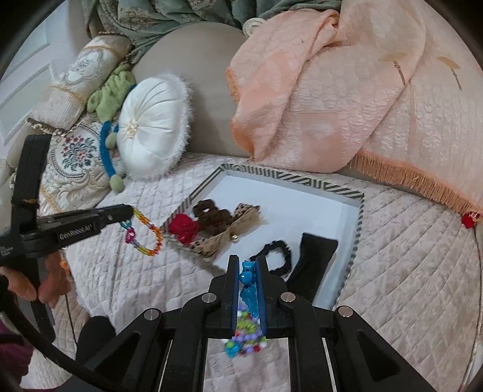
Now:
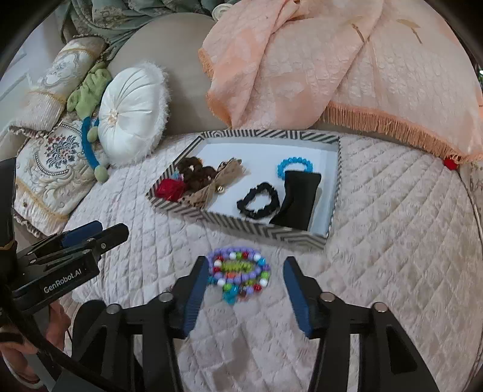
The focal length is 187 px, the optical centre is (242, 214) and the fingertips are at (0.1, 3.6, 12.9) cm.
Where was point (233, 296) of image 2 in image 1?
[234, 352]
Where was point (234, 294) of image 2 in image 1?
[235, 350]
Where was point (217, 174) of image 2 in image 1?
[233, 222]
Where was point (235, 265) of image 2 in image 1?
[239, 322]
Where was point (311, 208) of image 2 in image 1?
[322, 276]
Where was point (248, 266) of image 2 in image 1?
[252, 326]
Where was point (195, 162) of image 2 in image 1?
[211, 206]
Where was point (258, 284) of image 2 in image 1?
[258, 346]
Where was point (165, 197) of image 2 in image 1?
[178, 235]
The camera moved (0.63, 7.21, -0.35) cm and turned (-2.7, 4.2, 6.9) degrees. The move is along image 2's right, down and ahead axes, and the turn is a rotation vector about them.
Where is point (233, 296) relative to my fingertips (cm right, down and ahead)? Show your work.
In image 1: (234, 352)
Lens distortion: too large to triangulate
Depth ≈ 20.0 cm
Right of the camera ≈ -1.1 cm
Down from the camera ≈ 9.5 cm
Offset = (right, down, depth) - fingertips = (-1.1, 9.5, 20.0) - (0.1, 3.6, 12.9) = (-1.2, 5.9, 7.1) cm
Would the fingertips close on that exact spot? no
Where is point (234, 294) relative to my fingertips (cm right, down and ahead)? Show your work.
In image 1: (235, 350)
Lens distortion: too large to triangulate
Depth ≈ 19.5 cm
Right of the camera ≈ -1.0 cm
Down from the camera ≈ 9.0 cm
Offset = (right, down, depth) - fingertips = (-1.0, 9.0, 19.5) - (0.1, 3.6, 12.9) = (-1.1, 5.4, 6.6) cm
Would the fingertips close on that exact spot? no
